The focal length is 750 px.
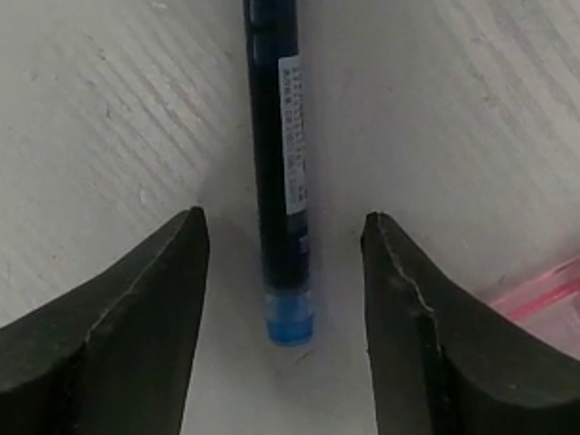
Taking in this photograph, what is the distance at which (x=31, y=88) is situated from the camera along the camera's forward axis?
0.482ft

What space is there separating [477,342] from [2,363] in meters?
0.051

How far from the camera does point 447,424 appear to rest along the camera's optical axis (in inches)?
2.47

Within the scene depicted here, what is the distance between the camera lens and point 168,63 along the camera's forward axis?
14.3 cm

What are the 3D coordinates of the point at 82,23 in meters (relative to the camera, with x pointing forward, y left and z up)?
(0.141, 0.040, 0.037)

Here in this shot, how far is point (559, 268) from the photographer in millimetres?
149

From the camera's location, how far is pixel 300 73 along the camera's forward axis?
140mm

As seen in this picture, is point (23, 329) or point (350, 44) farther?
point (350, 44)

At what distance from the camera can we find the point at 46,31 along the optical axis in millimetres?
143

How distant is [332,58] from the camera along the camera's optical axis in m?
0.139

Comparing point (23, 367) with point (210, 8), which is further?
point (210, 8)

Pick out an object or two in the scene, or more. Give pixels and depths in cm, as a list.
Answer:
- thin blue pen [273, 39]: 13.2 cm

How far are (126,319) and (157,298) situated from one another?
1.4 cm

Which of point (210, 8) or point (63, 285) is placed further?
point (63, 285)

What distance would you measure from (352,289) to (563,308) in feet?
0.138

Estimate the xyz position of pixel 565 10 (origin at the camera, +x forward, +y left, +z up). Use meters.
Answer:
(0.132, -0.050, 0.038)

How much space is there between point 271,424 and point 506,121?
0.273 feet

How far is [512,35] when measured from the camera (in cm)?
13.4
